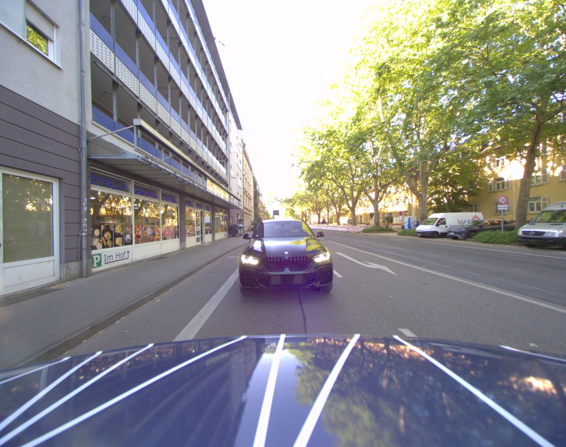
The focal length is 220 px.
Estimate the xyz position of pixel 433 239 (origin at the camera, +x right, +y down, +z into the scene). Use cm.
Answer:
(1368, 146, 1999)

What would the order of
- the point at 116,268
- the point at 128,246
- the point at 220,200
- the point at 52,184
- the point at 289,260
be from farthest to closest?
the point at 220,200 > the point at 128,246 > the point at 116,268 > the point at 52,184 > the point at 289,260

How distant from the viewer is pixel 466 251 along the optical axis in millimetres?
11171

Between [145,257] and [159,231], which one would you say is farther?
[159,231]

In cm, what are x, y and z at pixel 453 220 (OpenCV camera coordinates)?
(1555, -23, 2006)

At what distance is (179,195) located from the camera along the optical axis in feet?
38.3

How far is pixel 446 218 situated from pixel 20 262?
84.2 feet

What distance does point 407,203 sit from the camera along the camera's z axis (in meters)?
45.4

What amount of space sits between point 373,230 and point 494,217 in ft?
46.7

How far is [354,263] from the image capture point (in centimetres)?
867

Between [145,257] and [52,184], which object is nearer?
[52,184]

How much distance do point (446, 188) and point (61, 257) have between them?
146ft

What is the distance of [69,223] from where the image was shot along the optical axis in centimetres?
537

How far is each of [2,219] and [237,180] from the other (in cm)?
2723

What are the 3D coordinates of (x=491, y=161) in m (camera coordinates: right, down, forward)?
(26.57, -7.94, 28.02)

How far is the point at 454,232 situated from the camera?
58.5 ft

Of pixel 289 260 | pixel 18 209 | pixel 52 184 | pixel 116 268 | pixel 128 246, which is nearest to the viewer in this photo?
pixel 289 260

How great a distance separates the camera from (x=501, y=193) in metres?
26.9

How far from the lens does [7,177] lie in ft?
13.8

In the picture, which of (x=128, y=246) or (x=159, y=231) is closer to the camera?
(x=128, y=246)

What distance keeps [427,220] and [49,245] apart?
2589 centimetres

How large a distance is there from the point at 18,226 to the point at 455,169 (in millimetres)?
39058

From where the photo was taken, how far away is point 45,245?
4.94 metres
